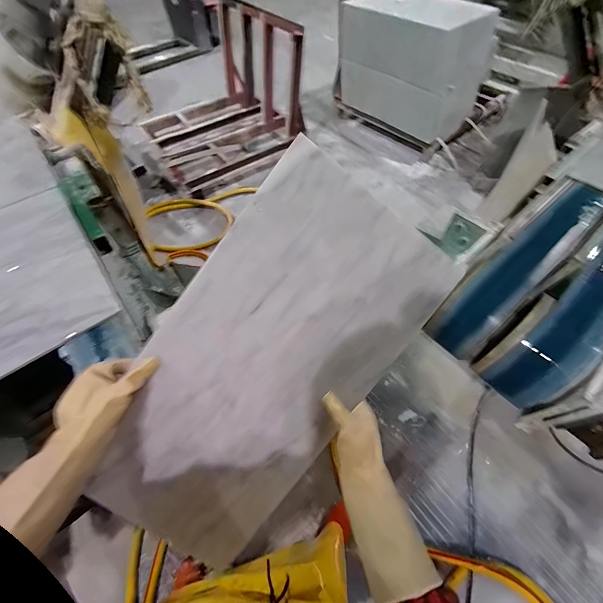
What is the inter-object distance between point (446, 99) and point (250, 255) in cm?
207.2

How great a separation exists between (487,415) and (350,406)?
3.505 feet

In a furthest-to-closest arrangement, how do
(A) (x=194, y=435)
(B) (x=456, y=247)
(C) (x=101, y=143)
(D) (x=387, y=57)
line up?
(D) (x=387, y=57) → (C) (x=101, y=143) → (B) (x=456, y=247) → (A) (x=194, y=435)

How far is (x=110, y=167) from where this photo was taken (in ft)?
4.133

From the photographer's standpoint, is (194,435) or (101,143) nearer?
(194,435)

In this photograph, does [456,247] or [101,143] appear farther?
[101,143]

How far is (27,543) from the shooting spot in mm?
295

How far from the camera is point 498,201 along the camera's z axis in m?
1.437

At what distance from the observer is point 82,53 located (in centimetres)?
95.9

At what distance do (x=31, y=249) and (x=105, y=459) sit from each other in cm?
64.3

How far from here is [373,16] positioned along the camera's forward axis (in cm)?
177.8

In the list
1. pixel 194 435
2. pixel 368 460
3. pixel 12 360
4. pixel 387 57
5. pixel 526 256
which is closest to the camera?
pixel 368 460

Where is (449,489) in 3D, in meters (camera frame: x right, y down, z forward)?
(0.558, 0.712, 1.083)

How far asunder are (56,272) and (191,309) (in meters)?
0.561

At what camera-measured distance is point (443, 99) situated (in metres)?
1.795

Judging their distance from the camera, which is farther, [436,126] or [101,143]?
[436,126]

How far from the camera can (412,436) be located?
1.185 m

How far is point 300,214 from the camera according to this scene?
1.279 feet

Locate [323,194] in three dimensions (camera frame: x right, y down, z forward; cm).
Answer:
(3.0, -14.5, 38.7)

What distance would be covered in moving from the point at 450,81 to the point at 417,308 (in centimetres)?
204.8

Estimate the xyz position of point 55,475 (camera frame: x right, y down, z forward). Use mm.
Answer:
(-271, 192, 316)

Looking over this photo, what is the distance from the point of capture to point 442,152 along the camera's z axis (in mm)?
2050

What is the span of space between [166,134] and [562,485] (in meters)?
2.780
